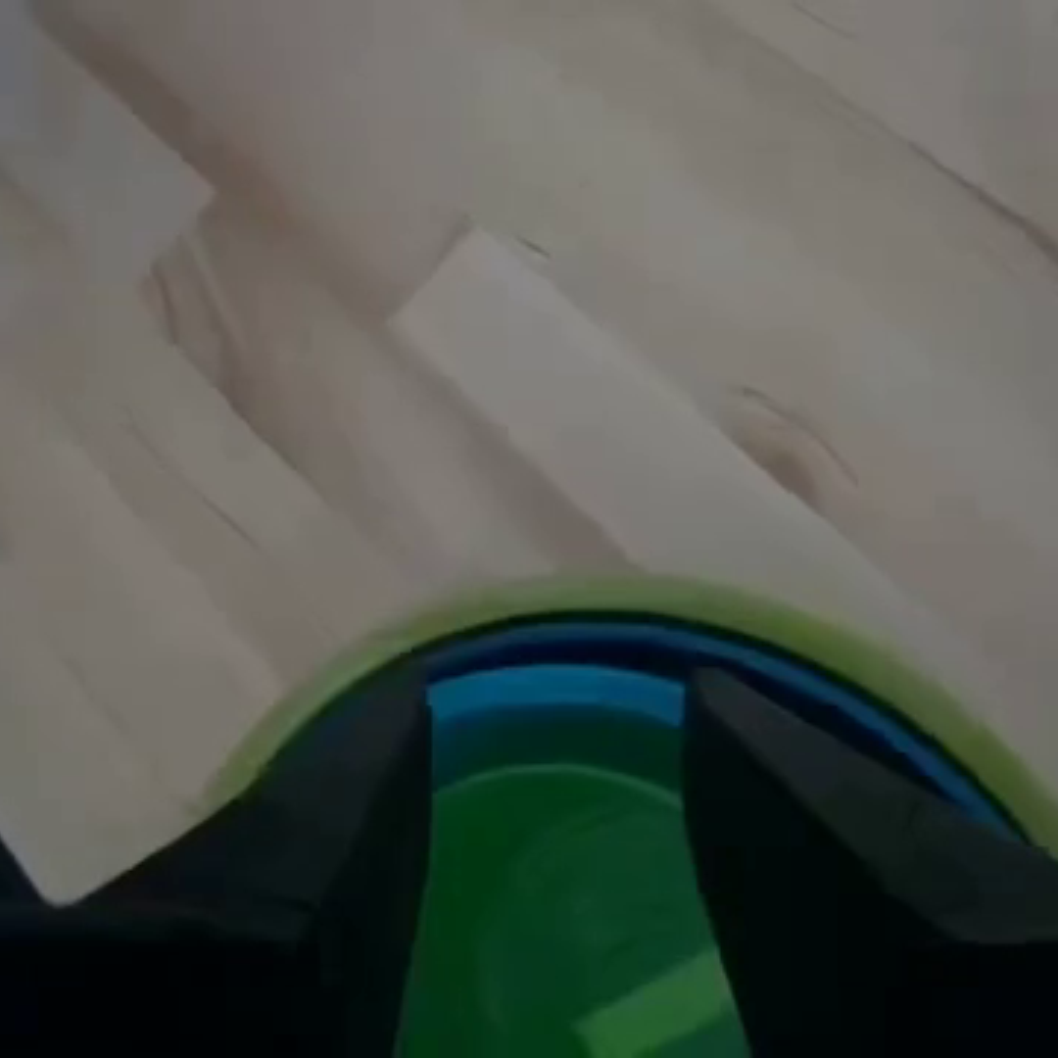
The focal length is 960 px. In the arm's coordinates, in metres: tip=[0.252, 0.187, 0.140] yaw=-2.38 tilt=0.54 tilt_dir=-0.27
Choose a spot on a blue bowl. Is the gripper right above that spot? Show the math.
Blue bowl: pixel (548, 700)
Spot straight below the gripper: (639, 671)
Error right in the image ≈ -0.018 m
Error up in the image ≈ -0.005 m
Image right, in the arm's axes = (cos(yaw), sin(yaw)) = (cos(-2.38), sin(-2.38)) = (-0.724, -0.690)
Image up, in the arm's axes = (-sin(yaw), cos(yaw)) = (0.690, -0.724)
Move = error right × image right + error up × image up = -0.018 × (-0.724, -0.690) + (-0.005) × (0.690, -0.724) = (0.010, 0.016) m
New position = tip + move = (0.252, 0.187) + (0.010, 0.016) = (0.262, 0.203) m
Distance to move = √(0.010² + 0.016²) = 0.019 m
Lined up (within 0.02 m)? 0.019 < 0.02, so yes
